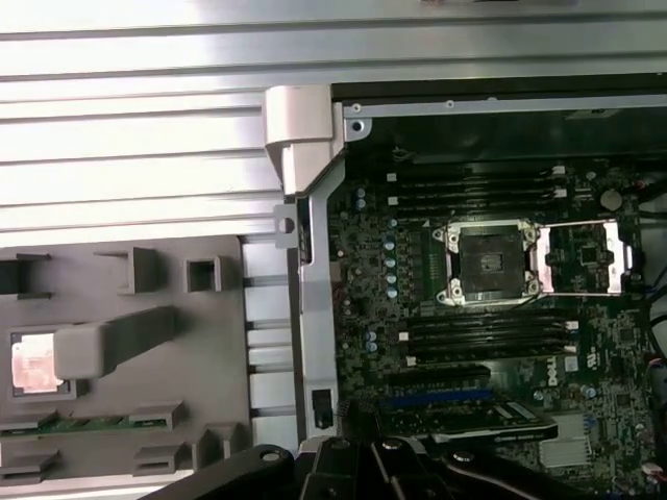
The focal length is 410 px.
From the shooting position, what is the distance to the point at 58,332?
23.0cm

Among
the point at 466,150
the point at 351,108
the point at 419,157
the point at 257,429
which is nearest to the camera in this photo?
the point at 351,108

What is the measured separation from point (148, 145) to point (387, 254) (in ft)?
0.789

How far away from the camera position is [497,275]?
0.366m

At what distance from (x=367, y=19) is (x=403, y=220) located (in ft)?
0.646

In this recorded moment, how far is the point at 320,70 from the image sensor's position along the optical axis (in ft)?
1.268

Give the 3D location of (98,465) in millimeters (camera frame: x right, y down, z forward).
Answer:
(-208, 186, 363)

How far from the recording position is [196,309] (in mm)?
370

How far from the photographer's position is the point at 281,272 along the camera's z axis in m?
0.380

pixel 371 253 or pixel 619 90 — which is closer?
pixel 619 90

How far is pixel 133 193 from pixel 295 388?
23.1 centimetres

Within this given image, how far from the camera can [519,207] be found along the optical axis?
0.369 m

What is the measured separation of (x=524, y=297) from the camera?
14.41 inches

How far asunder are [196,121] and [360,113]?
0.730 ft

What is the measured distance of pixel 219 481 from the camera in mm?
92

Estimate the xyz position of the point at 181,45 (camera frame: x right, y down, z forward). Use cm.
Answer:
(-14.0, -19.7, 38.2)

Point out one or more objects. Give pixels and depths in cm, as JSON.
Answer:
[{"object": "bare socket", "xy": [487, 263], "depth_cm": 36.6}]

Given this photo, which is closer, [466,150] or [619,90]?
[619,90]
